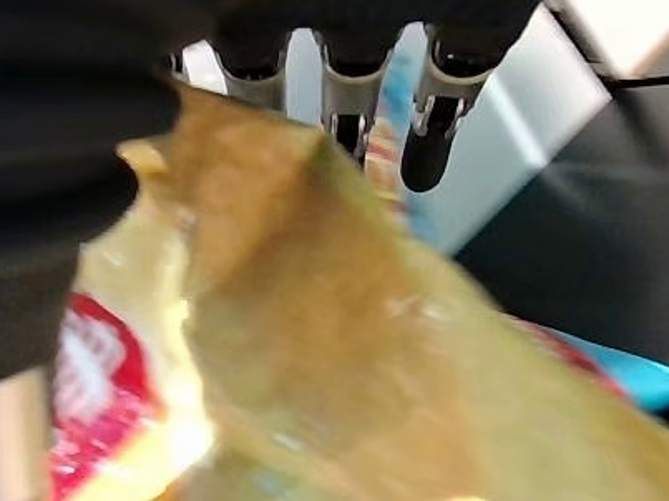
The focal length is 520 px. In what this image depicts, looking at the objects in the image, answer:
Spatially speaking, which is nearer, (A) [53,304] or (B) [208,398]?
(A) [53,304]

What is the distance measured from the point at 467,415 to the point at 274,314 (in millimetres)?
52

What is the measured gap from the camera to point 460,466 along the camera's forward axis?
0.124 meters

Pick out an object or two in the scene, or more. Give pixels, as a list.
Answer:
- crumpled bag [419, 443]

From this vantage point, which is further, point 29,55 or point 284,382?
point 284,382

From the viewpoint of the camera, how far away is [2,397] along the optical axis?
0.199 feet

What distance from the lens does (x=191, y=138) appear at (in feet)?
0.385

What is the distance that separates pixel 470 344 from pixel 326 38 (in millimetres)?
78

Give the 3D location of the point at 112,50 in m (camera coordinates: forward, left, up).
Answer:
(0.052, 0.022, 0.020)

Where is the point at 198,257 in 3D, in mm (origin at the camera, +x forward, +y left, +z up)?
(120, 32, -2)

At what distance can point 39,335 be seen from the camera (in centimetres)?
6.2

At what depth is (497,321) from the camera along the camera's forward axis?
0.141m

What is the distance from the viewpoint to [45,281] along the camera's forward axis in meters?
0.059

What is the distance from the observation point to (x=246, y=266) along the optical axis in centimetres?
12.5

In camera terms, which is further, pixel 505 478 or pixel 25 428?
pixel 505 478

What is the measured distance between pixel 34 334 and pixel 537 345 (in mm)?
126

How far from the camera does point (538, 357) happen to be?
0.143 meters
